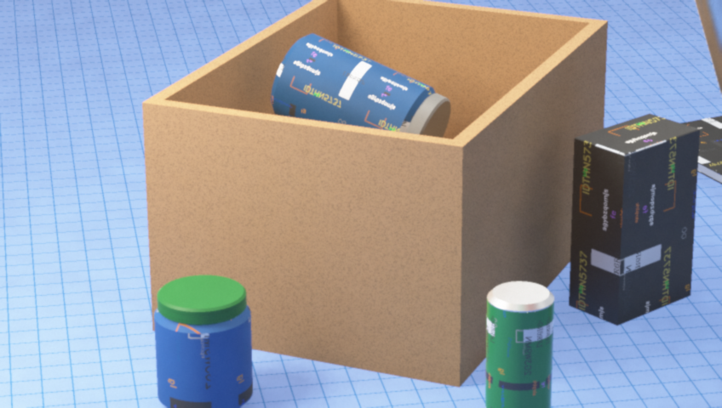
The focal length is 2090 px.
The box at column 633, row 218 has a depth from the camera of 1.9 meters.
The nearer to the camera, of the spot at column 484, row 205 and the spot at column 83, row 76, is the spot at column 484, row 205.
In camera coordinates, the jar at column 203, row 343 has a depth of 1.7 meters.
